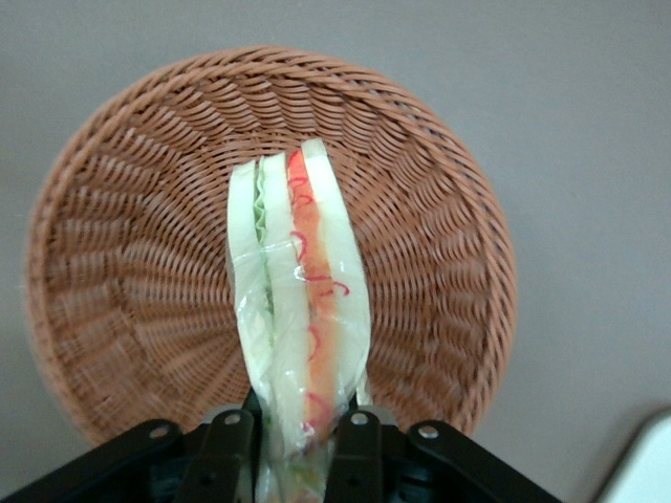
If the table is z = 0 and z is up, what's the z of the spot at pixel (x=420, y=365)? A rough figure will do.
0.02 m.
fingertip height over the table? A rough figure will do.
0.13 m.
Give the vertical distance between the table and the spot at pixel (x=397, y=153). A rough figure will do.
0.03 m.
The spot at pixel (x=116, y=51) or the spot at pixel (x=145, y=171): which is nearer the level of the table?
The spot at pixel (x=116, y=51).
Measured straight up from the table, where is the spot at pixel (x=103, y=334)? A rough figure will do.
0.03 m.
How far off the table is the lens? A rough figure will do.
0.29 m.
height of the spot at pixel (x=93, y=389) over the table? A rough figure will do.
0.04 m.
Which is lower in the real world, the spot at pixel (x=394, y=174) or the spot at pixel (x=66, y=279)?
The spot at pixel (x=394, y=174).
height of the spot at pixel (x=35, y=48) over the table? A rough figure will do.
0.00 m.
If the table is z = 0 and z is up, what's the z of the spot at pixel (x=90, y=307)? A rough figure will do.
0.03 m.
